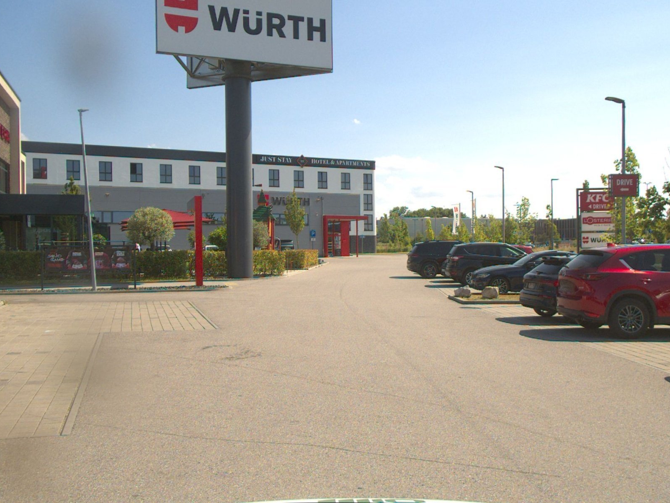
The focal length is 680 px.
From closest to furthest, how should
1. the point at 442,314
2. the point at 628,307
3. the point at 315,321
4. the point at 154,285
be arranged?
the point at 628,307
the point at 315,321
the point at 442,314
the point at 154,285

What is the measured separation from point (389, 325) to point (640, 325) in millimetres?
4761

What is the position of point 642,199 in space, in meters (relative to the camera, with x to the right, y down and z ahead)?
(11.62, -1.88, 25.52)

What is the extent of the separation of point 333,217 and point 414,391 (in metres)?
66.7

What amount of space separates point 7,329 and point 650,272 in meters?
12.1

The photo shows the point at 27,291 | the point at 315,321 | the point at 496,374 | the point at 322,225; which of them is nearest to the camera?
the point at 496,374

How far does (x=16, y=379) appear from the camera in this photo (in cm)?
802

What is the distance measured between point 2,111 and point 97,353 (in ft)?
97.8

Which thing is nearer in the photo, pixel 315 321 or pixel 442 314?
pixel 315 321

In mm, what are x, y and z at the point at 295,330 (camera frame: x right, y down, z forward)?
(-766, 1460, 13166)

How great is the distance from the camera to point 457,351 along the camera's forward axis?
1043cm

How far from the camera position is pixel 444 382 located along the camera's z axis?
8.12 meters

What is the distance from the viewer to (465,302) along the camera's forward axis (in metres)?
19.4

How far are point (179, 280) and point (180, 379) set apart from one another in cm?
2170

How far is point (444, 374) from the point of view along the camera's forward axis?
8488 millimetres

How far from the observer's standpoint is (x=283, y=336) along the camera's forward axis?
479 inches

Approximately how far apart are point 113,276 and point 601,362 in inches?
962

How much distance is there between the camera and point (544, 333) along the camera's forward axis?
12.7m

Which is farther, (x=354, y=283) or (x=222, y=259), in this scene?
(x=222, y=259)

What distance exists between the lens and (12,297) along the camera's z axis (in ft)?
70.8

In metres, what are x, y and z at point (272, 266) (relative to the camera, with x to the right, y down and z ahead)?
(-3.06, 0.72, 33.02)

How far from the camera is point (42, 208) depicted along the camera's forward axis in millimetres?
31783

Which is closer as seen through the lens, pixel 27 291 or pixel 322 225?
pixel 27 291
